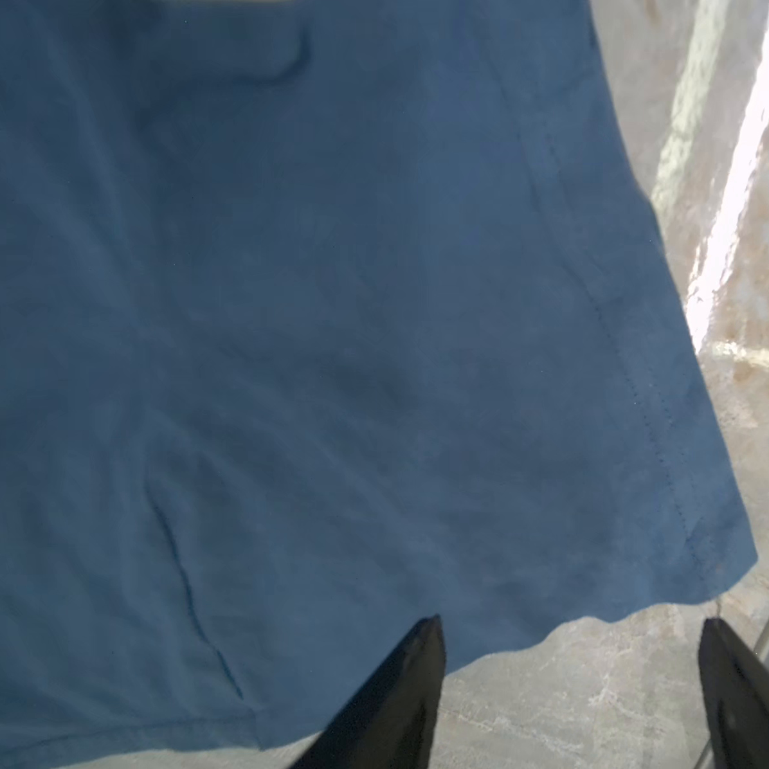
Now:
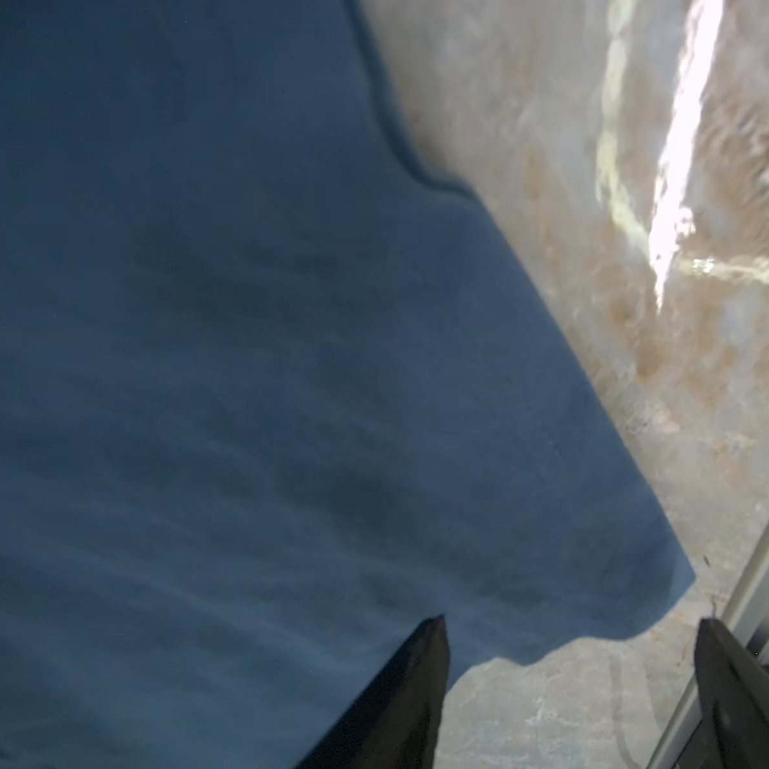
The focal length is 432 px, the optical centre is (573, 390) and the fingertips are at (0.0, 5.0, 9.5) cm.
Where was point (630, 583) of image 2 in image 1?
[707, 551]
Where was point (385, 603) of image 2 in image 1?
[521, 541]
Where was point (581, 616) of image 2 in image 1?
[663, 580]
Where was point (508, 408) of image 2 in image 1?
[645, 391]
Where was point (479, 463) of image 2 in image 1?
[615, 431]
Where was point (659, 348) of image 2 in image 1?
[751, 361]
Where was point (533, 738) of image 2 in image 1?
[591, 723]
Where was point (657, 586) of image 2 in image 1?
[728, 557]
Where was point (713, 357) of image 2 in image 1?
out of view
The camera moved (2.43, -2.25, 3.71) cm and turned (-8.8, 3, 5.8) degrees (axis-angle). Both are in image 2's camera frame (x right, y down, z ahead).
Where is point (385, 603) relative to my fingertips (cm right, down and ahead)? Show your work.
In image 1: (521, 541)
Lens distortion: small
With the camera's turn undone = (521, 541) rotated by (8.8, -3, -5.8) degrees = (512, 476)
Shift in x = 512 - 385 = 127 px
Pixels from centre = 512 - 573 = -61 px
Depth = (focal length * move right - pixels from centre * move ahead) / shift = (432 * 2.43 - (-61) * 3.71) / 127 = (1049.76 - (-226.31)) / 127 = 1276.07 / 127 = 10.0 cm
Right of the camera: about -4.4 cm
Down from the camera: about 4.7 cm
From the fingertips = (right, down, depth) - fingertips = (-4.4, 4.7, 10.0) - (0.0, 5.0, 9.5) = (-4.4, -0.3, 0.5) cm
Between the fingers? maybe
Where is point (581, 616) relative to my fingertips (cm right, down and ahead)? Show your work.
In image 1: (663, 580)
Lens distortion: small
With the camera's turn undone = (663, 580) rotated by (8.8, -3, -5.8) degrees = (650, 496)
Shift in y = 496 - 616 = -120 px
Pixels from centre = 496 - 390 = 106 px
Depth = (focal length * move down - pixels from centre * move ahead) / shift = (432 * (-2.25) - 106 * 3.71) / (-120) = (-972 - 393.26) / (-120) = -1365.26 / (-120) = 11.4 cm
Right of the camera: about 0.2 cm
Down from the camera: about 5.5 cm
From the fingertips = (right, down, depth) - fingertips = (0.2, 5.5, 11.4) - (0.0, 5.0, 9.5) = (0.2, 0.5, 1.9) cm
Between the fingers? maybe
